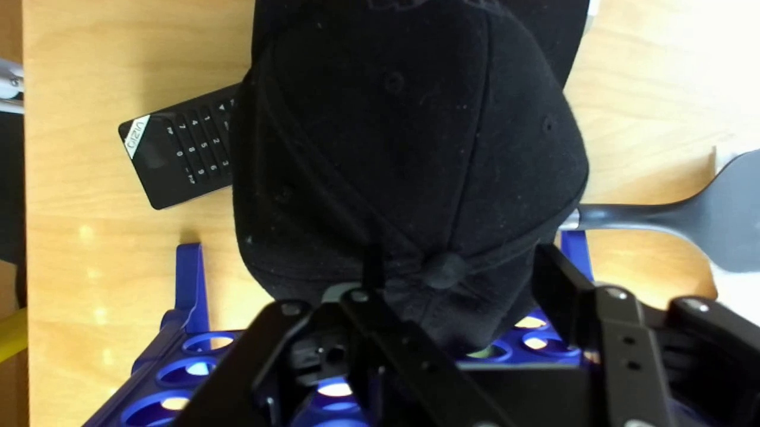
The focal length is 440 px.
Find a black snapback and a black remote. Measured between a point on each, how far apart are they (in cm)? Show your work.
Black snapback: at (407, 143), depth ≈ 15.8 cm
Black remote: at (175, 140), depth ≈ 25.7 cm
Gap across the image ≈ 13.3 cm
Depth gap = 25.7 - 15.8 = 9.9 cm
Distance = sqrt(gap across the image^2 + depth gap^2) = sqrt(13.3^2 + 9.9^2) = 16.6 cm
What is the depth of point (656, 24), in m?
0.30
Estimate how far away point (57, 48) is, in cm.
26.9
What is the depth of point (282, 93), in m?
0.17
